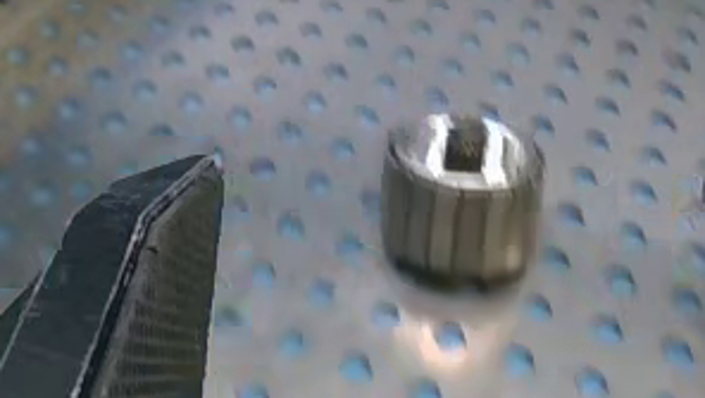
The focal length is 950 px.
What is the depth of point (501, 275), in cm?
21.2
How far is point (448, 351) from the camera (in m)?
0.202
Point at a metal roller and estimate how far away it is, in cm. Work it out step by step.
Location: (458, 175)
Edge pixels: (455, 278), (467, 117)
Size in the image = sqrt((467 - 455)**2 + (278 - 117)**2) = 161 px
Actual size ~ 3.7 cm
Depth = focal length * actual size / size in the image = 950 * 3.7 / 161 = 21.8 cm
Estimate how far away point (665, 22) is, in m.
0.305
